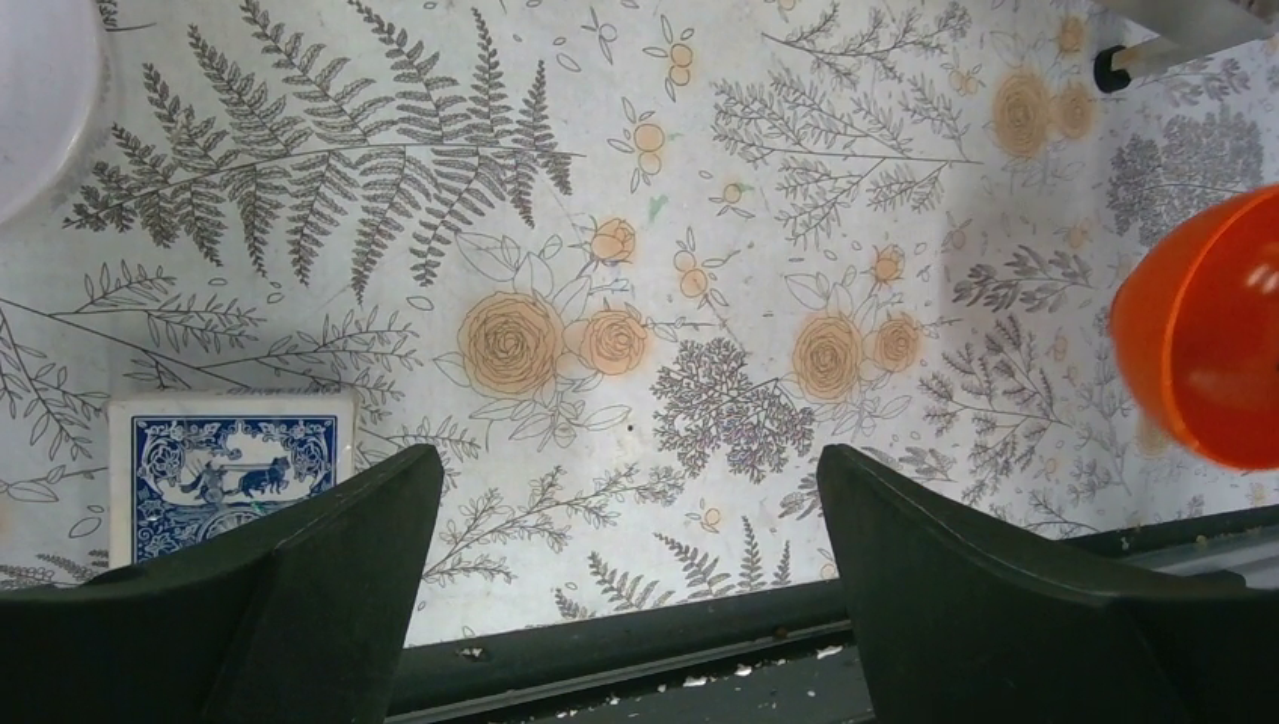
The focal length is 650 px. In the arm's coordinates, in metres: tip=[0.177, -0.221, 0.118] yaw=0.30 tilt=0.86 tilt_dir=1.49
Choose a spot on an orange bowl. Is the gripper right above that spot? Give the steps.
Orange bowl: pixel (1205, 308)
Spot straight below the gripper: (522, 393)
Gap right in the picture ≈ 0.272 m
Gap up in the picture ≈ 0.034 m
Picture right, in the arm's axes = (cos(yaw), sin(yaw)) = (cos(0.30), sin(0.30)) = (0.955, 0.296)
Picture up, in the arm's axes = (-sin(yaw), cos(yaw)) = (-0.296, 0.955)
Move = gap right × picture right + gap up × picture up = 0.272 × (0.955, 0.296) + 0.034 × (-0.296, 0.955) = (0.250, 0.113) m
Goal = tip + move = (0.177, -0.221) + (0.250, 0.113) = (0.427, -0.108) m
Distance to move = √(0.250² + 0.113²) = 0.274 m
Lined up (within 0.02 m)? 0.274 ≥ 0.02, so no
